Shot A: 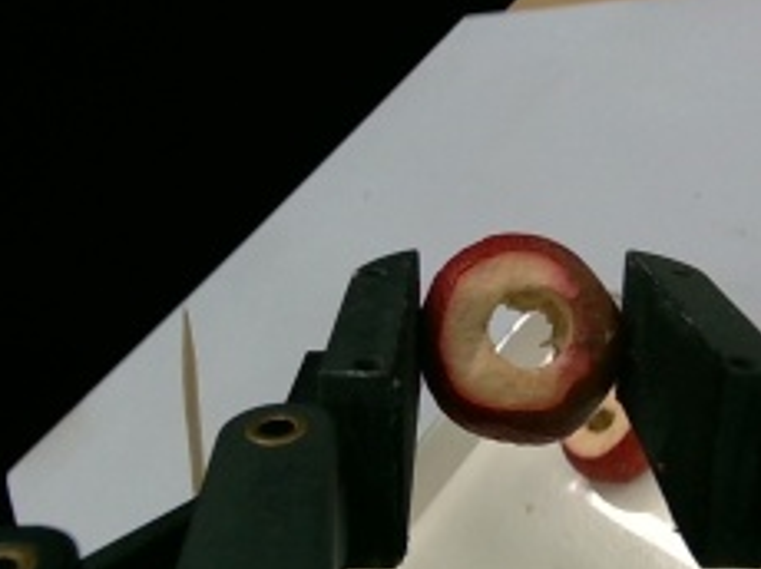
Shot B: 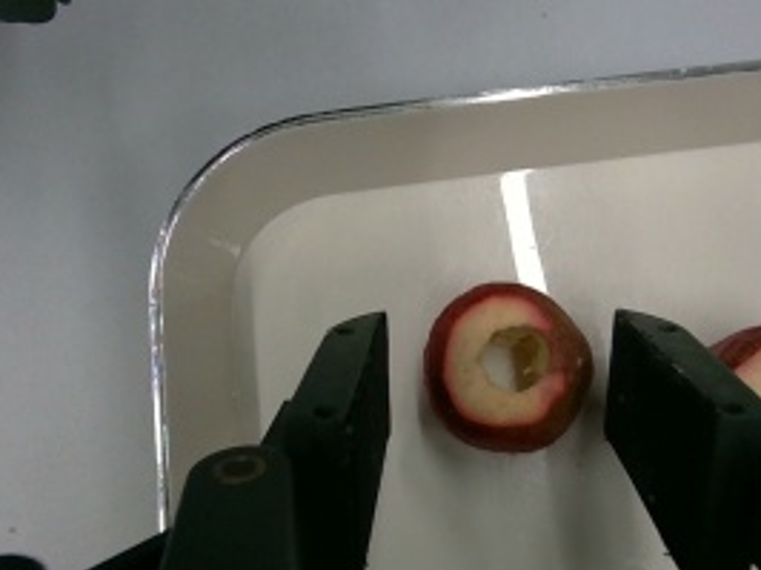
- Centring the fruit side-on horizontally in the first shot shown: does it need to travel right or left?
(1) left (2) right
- 1
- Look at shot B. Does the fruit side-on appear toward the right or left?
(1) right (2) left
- 1
